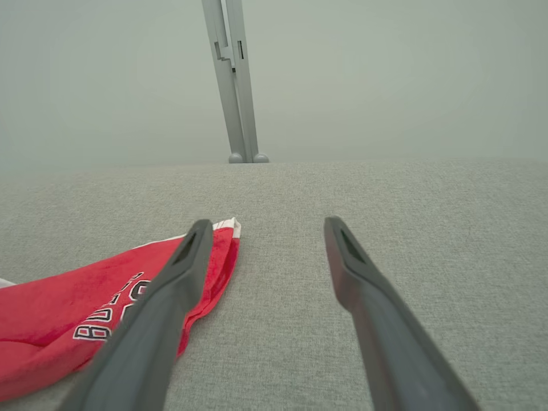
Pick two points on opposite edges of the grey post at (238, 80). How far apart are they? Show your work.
Physical span: about 8.1 cm
Endpoints: (217, 84), (251, 78)
Apparent span = sqrt((251 - 217)^2 + (84 - 78)^2) = 35 px
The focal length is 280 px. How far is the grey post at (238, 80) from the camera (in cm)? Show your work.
Distance = focal length * physical span / apparent span = 280 * 8.1 / 35 = 64.8 cm
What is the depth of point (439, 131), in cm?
62.7
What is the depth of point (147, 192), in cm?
38.5
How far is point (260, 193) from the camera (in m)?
0.353
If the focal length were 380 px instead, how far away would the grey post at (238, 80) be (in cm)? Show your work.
Distance = focal length * physical span / apparent span = 380 * 8.1 / 35 = 87.9 cm
